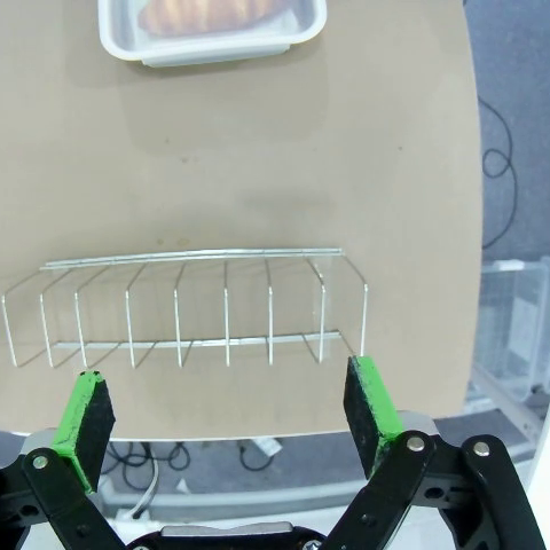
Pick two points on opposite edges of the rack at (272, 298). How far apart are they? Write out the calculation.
Actual size: about 11.6 cm
Edges: (183, 252), (186, 364)
Apparent size = sqrt((186 - 183)^2 + (364 - 252)^2) = 112 px
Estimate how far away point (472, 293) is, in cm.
40.6
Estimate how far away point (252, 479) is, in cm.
150.9
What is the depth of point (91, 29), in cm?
34.9
